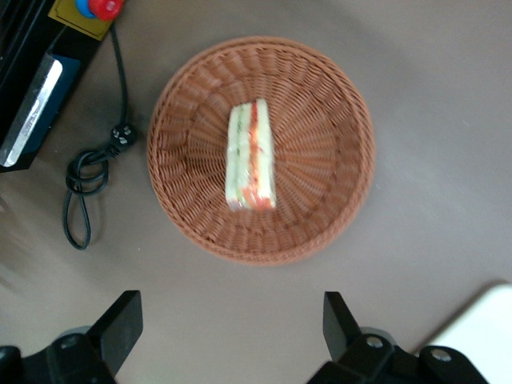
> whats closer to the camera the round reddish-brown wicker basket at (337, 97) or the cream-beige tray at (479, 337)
The round reddish-brown wicker basket
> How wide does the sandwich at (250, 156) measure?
5.4 centimetres
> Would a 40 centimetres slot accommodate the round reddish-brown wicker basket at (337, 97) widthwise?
Yes
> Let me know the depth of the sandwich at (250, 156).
35.3 centimetres
